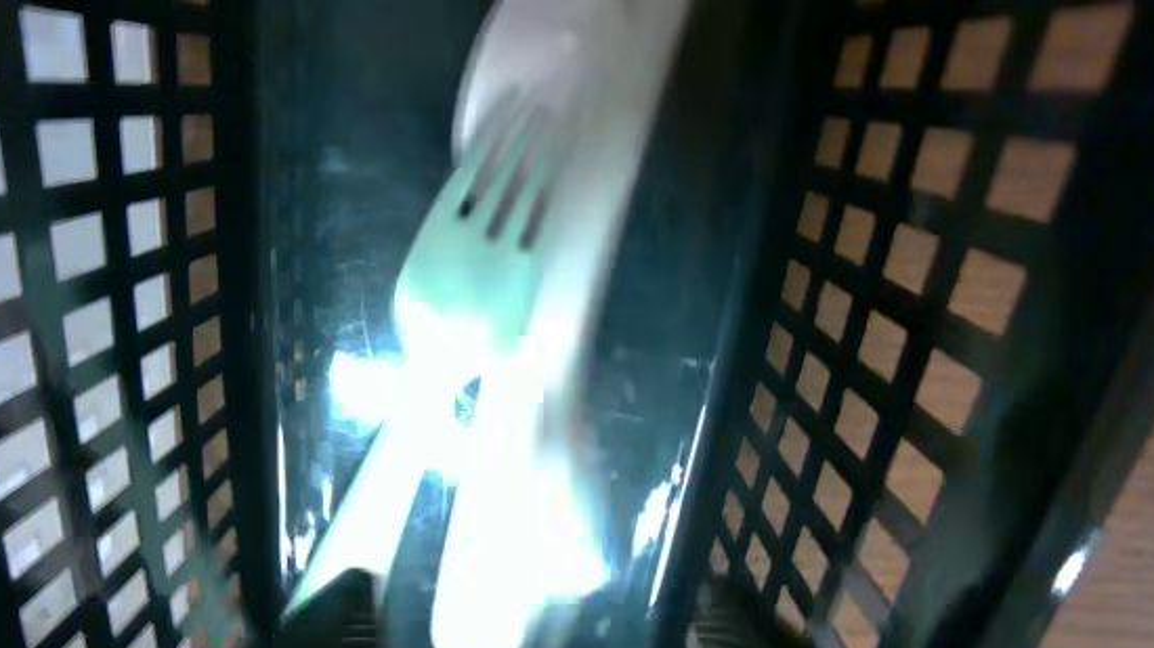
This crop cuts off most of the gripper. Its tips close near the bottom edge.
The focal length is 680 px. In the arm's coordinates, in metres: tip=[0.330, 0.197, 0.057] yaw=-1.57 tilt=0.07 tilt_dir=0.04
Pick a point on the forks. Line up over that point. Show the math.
Forks: at (500, 399)
Where the gripper would land: (538, 461)
Offset right in the picture ≈ -0.007 m
Offset up in the picture ≈ 0.018 m
Picture right, in the arm's axes = (cos(yaw), sin(yaw)) = (cos(-1.57), sin(-1.57)) = (0.001, -1.000)
Picture up, in the arm's axes = (-sin(yaw), cos(yaw)) = (1.000, 0.001)
Move = offset right * picture right + offset up * picture up = -0.007 * (0.001, -1.000) + 0.018 * (1.000, 0.001) = (0.018, 0.007) m
New position = tip + move = (0.330, 0.197) + (0.018, 0.007) = (0.348, 0.204) m
Length of the move = sqrt(0.018^2 + 0.007^2) = 0.019 m
Lined up already (within 0.02 m)? 0.019 < 0.02, so yes
